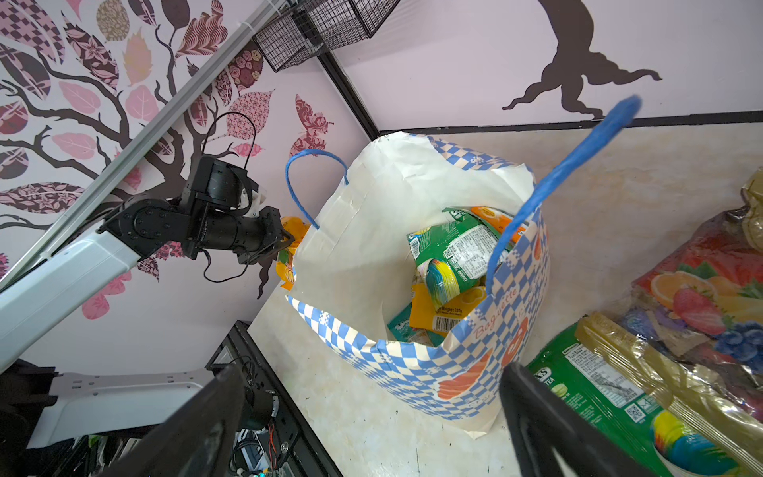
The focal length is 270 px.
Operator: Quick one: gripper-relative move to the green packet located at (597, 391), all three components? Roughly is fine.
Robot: The green packet located at (597, 391) is 25 centimeters to the right, 19 centimeters down and 13 centimeters forward.
